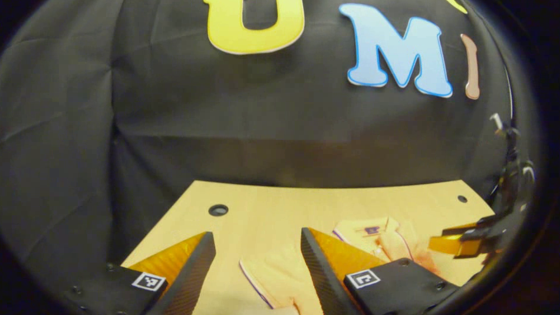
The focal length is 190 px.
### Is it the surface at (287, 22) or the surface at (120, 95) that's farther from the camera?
the surface at (120, 95)

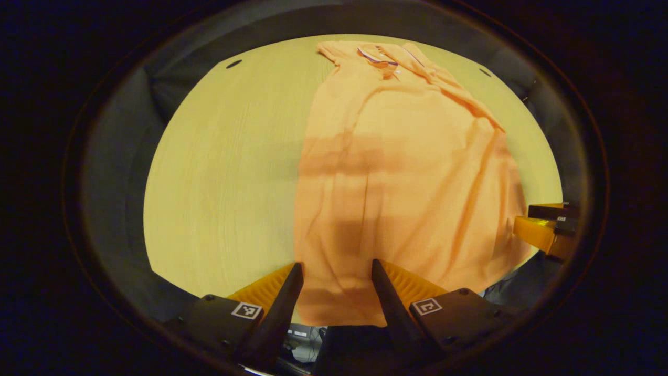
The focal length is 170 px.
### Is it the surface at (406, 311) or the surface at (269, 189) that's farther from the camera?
the surface at (269, 189)

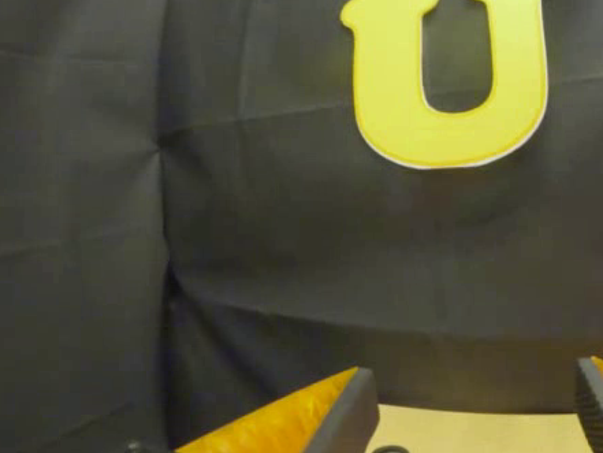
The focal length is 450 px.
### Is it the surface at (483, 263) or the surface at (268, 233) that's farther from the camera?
the surface at (268, 233)

